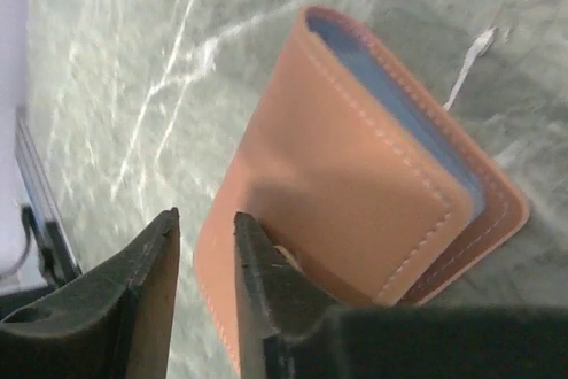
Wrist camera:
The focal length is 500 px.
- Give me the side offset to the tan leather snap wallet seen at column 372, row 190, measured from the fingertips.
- Right: 3.7 cm.
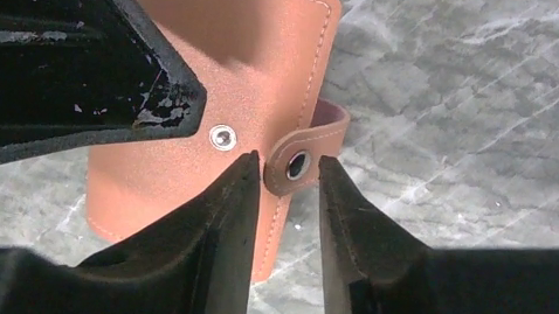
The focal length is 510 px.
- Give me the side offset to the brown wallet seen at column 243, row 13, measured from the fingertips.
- Left: 1.2 cm.
